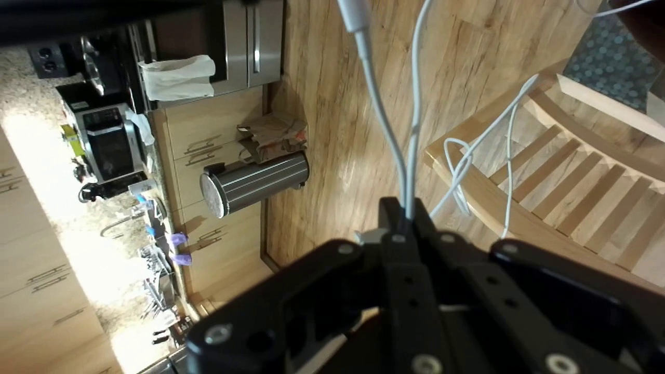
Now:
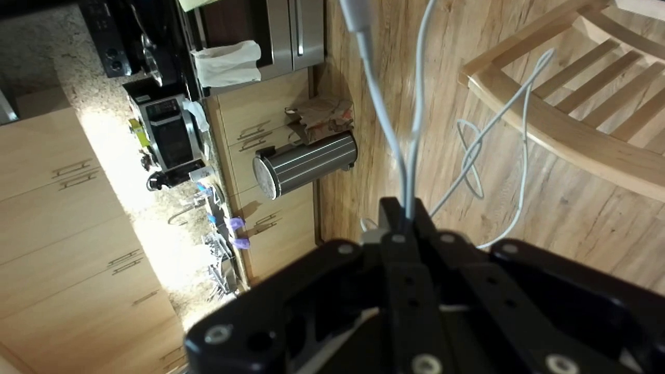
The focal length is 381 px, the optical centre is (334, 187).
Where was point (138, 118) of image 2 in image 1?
[73, 126]
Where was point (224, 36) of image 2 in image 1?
[176, 49]
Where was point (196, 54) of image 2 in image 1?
[145, 66]
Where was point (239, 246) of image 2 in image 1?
[179, 262]
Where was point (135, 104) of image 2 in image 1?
[70, 110]
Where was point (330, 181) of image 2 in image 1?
[279, 197]
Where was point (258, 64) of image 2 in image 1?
[212, 80]
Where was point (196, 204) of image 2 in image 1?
[134, 216]
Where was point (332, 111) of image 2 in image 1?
[286, 132]
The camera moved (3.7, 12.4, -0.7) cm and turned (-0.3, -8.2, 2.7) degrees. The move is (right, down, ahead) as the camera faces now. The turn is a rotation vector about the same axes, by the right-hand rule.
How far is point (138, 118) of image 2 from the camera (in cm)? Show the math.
In image 1: (73, 126)
Lens distortion: small
Without the rotation = (73, 126) rotated by (0.3, 8.2, -2.7) degrees = (144, 139)
Shift in y = 139 − 118 = 21 px
Pixels from centre = 139 − 187 = -48 px
Depth = (focal length × move down − pixels from centre × move ahead) ÷ shift = (381 × 12.4 − (-48) × (-0.7)) ÷ 21 = (4724.4 − 33.6) ÷ 21 = 4690.8 ÷ 21 = 223.4 cm
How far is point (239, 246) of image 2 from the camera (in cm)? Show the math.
In image 1: (179, 262)
Lens distortion: small
Without the rotation = (179, 262) rotated by (0.3, 8.2, -2.7) degrees = (243, 262)
Shift in y = 262 − 246 = 16 px
Pixels from centre = 262 − 187 = 75 px
Depth = (focal length × move down − pixels from centre × move ahead) ÷ shift = (381 × 12.4 − 75 × (-0.7)) ÷ 16 = (4724.4 − (-52.5)) ÷ 16 = 4776.9 ÷ 16 = 298.6 cm
